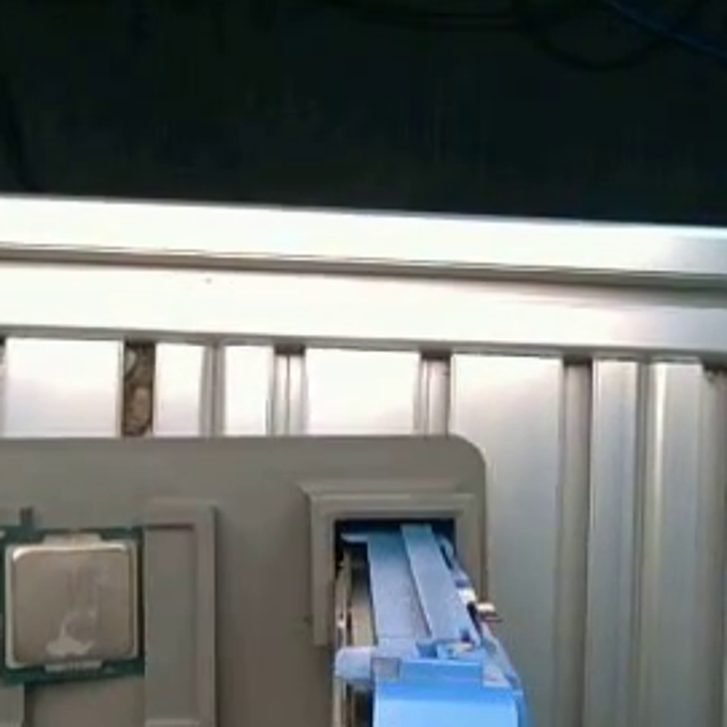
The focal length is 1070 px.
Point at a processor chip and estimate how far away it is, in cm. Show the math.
Pixel: (73, 594)
Opposite edges: (67, 532), (72, 674)
Size in pixels = sqrt((72 - 67)^2 + (674 - 532)^2) = 142 px
Actual size ≈ 3.4 cm
Depth = focal length * actual size / size in pixels = 1070 * 3.4 / 142 = 25.6 cm
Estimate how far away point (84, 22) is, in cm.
110.2
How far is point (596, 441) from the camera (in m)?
0.293
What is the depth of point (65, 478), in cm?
26.2
